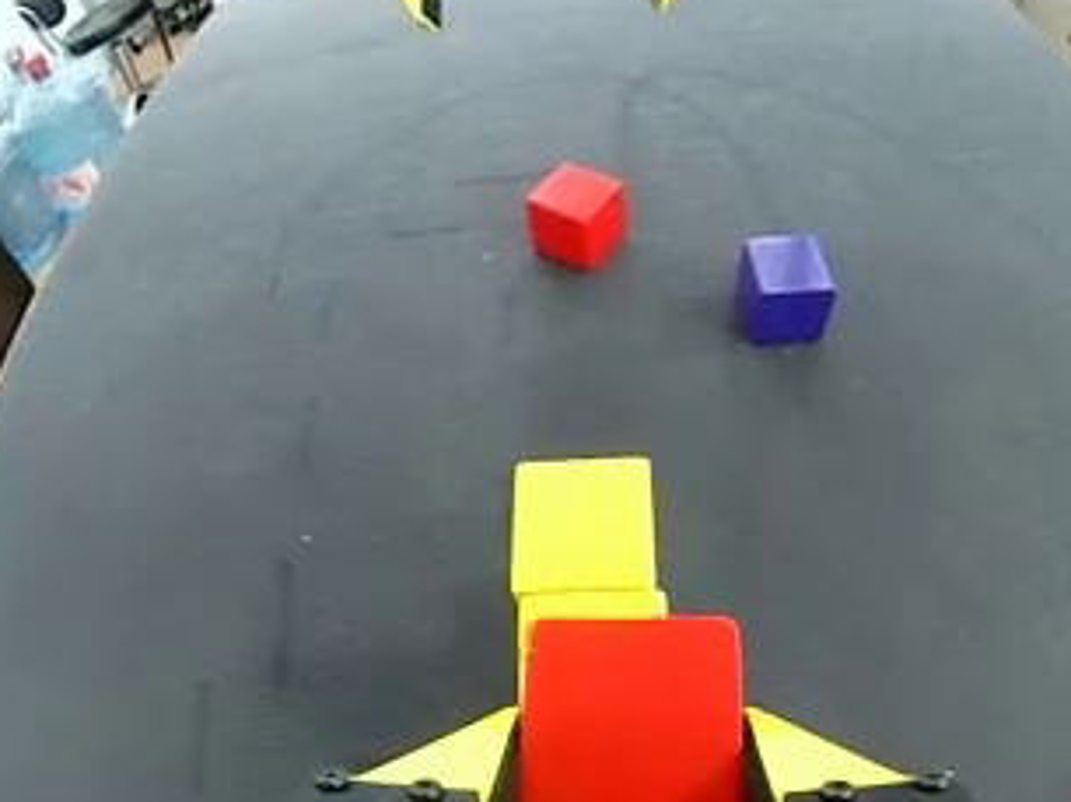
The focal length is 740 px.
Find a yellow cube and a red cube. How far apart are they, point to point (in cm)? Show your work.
Yellow cube: at (582, 513), depth: about 15.8 cm
Red cube: at (575, 211), depth: about 29.3 cm
Offset in the image plane: about 11.0 cm
Depth offset = 29.3 - 15.8 = 13.5 cm
Distance = sqrt(offset in the image plane^2 + depth offset^2) = sqrt(11.0^2 + 13.5^2) = 17.4 cm
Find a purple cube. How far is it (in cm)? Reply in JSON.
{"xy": [785, 292], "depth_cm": 26.7}
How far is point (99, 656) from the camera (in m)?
0.227
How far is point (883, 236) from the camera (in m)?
0.324
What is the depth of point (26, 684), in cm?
21.8
